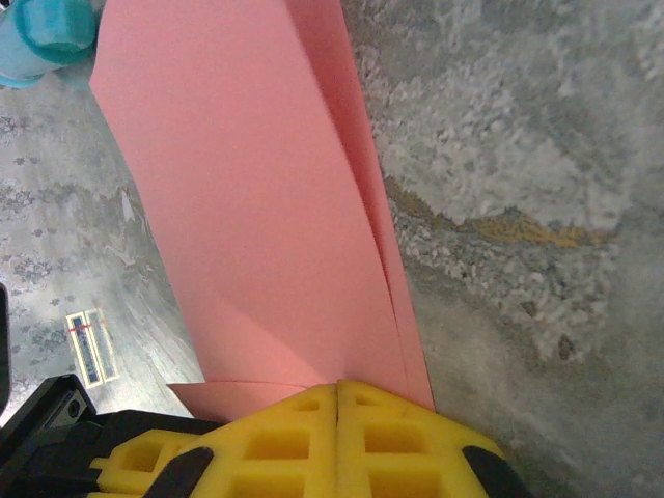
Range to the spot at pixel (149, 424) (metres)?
0.129 metres
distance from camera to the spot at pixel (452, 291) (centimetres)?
6.7 centimetres
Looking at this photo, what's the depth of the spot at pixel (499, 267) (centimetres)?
6.0 centimetres
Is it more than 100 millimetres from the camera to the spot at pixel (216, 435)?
no
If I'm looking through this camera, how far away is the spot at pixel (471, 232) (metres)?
0.062 metres
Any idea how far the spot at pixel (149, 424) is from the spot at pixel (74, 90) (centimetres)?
23.6 centimetres
